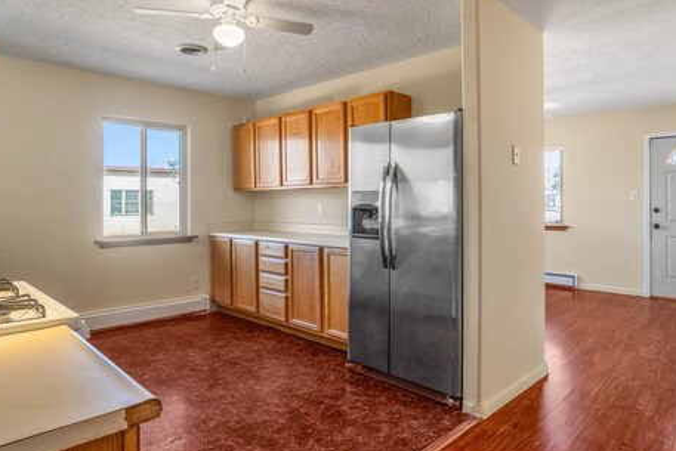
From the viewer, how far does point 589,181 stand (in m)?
5.91

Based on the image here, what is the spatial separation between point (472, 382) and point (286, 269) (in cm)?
197

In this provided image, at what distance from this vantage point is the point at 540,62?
310 cm

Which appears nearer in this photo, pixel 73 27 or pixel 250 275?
pixel 73 27

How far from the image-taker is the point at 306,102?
4.71 m

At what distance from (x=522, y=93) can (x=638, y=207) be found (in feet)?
12.1

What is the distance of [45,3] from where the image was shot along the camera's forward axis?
271cm

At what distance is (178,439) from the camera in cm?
233

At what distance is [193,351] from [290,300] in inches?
35.1

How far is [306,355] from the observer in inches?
142

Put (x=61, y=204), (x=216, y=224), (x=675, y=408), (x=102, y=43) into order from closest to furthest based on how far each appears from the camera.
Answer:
(x=675, y=408) → (x=102, y=43) → (x=61, y=204) → (x=216, y=224)

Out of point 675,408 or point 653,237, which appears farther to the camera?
point 653,237

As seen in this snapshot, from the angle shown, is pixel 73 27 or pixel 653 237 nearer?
pixel 73 27

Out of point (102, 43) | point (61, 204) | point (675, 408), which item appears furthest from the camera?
point (61, 204)

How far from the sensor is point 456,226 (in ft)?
8.48

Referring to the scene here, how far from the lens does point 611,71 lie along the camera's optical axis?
4.02 meters

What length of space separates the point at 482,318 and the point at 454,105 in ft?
5.73

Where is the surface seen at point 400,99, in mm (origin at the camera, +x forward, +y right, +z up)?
(3708, 516, 1046)

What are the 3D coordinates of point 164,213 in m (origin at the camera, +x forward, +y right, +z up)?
(4.80, -1.83, 0.13)

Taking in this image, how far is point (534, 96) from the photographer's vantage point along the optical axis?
302 centimetres

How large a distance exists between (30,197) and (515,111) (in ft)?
12.9

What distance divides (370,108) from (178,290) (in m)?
2.79

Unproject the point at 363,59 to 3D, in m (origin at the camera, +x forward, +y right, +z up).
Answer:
(3.80, 0.22, 1.42)
